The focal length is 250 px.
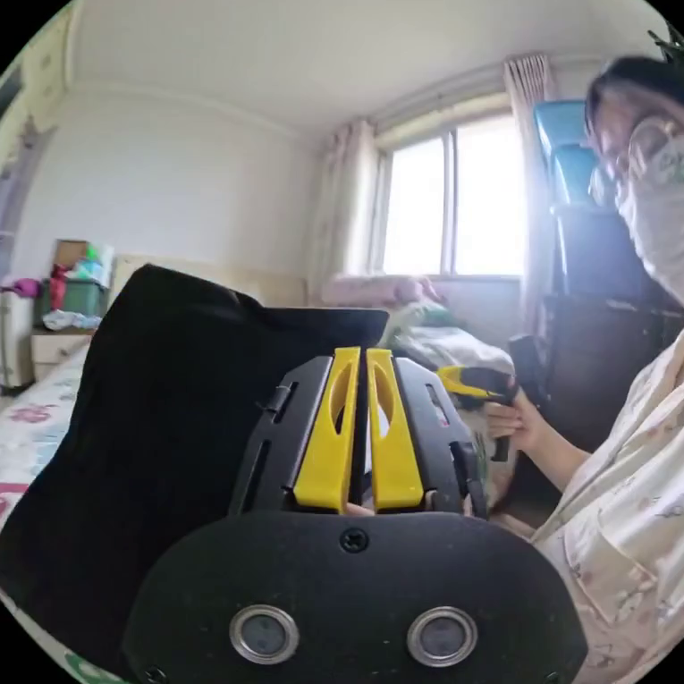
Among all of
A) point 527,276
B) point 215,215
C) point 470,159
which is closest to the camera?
point 527,276

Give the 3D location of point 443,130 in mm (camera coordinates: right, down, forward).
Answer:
(1287, -2831, 2471)

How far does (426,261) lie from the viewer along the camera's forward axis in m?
2.921

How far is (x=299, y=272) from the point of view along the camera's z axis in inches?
164.51

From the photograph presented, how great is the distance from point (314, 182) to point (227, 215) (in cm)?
164.4

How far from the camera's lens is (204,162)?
281.5cm

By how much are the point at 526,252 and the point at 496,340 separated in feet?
2.590

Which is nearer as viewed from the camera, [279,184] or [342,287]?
[342,287]

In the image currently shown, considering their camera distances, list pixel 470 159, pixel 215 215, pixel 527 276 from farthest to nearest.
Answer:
pixel 215 215, pixel 470 159, pixel 527 276

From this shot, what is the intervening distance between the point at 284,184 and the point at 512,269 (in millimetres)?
3590

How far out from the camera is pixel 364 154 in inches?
120.95

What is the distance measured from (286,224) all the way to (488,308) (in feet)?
10.853

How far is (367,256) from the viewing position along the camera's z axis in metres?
3.562

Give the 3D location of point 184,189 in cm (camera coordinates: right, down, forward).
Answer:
(-225.1, -213.6, 278.4)

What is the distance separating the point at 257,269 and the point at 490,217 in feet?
10.669

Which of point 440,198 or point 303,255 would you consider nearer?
point 440,198

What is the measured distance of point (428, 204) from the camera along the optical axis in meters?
2.834

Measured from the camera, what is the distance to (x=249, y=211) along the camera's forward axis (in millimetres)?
3449

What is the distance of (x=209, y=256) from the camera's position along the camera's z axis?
3256mm

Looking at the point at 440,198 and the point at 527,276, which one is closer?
the point at 527,276

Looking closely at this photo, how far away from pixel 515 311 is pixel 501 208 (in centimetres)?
117.8

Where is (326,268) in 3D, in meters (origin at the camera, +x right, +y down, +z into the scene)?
(-0.224, -1.050, 3.544)

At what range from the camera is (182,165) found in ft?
8.700
